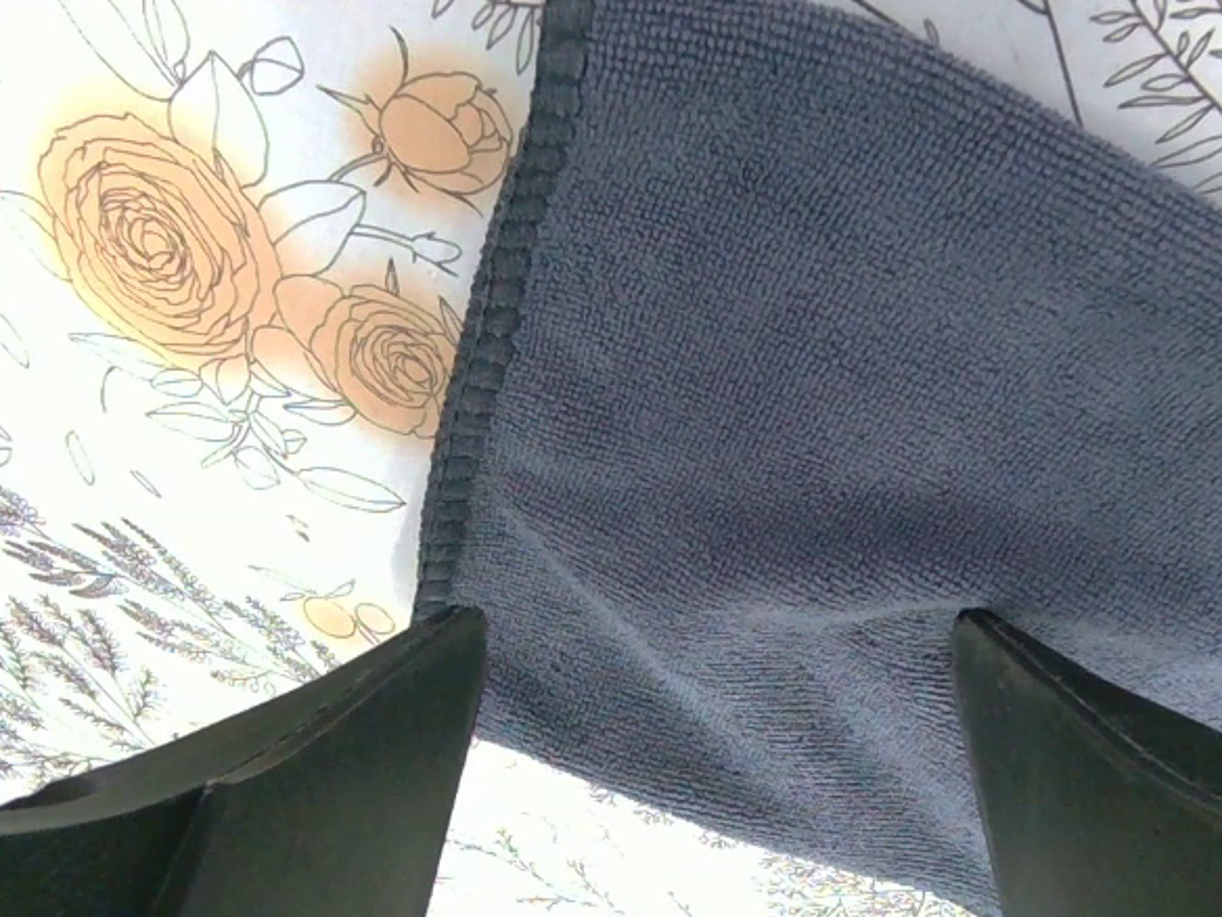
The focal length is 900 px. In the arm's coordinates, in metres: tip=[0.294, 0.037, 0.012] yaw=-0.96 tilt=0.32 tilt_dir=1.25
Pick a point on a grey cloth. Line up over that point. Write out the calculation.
Grey cloth: pixel (896, 375)
Spot straight below the gripper: (717, 625)
Offset right in the image ≈ 0.025 m
Offset up in the image ≈ 0.046 m
Image right, in the arm's axes = (cos(yaw), sin(yaw)) = (cos(-0.96), sin(-0.96)) = (0.574, -0.819)
Image up, in the arm's axes = (-sin(yaw), cos(yaw)) = (0.819, 0.574)
Move = offset right · image right + offset up · image up = 0.025 · (0.574, -0.819) + 0.046 · (0.819, 0.574) = (0.052, 0.006) m
New position = tip + move = (0.294, 0.037) + (0.052, 0.006) = (0.346, 0.043) m
Distance to move = √(0.052² + 0.006²) = 0.052 m
Lined up before the move (within 0.02 m)? 0.052 ≥ 0.02, so no
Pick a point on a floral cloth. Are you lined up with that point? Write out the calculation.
Floral cloth: pixel (170, 187)
Spot straight below the gripper: (717, 625)
Offset right in the image ≈ -0.086 m
Offset up in the image ≈ 0.064 m
Image right, in the arm's axes = (cos(yaw), sin(yaw)) = (cos(-0.96), sin(-0.96)) = (0.574, -0.819)
Image up, in the arm's axes = (-sin(yaw), cos(yaw)) = (0.819, 0.574)
Move = offset right · image right + offset up · image up = -0.086 · (0.574, -0.819) + 0.064 · (0.819, 0.574) = (0.003, 0.107) m
New position = tip + move = (0.294, 0.037) + (0.003, 0.107) = (0.297, 0.144) m
Distance to move = √(0.003² + 0.107²) = 0.107 m
Lined up (within 0.02 m)? 0.107 ≥ 0.02, so no
